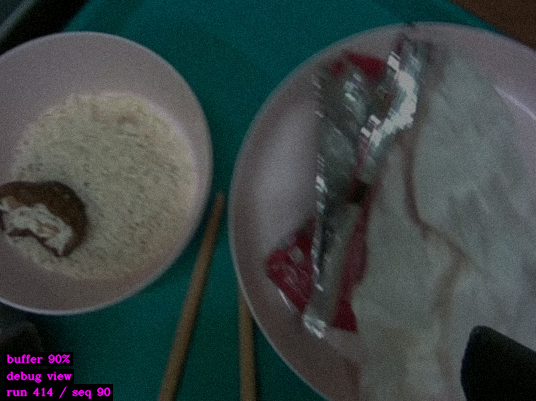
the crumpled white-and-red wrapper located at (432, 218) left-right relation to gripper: right
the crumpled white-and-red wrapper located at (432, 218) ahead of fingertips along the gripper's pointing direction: 10.9 centimeters
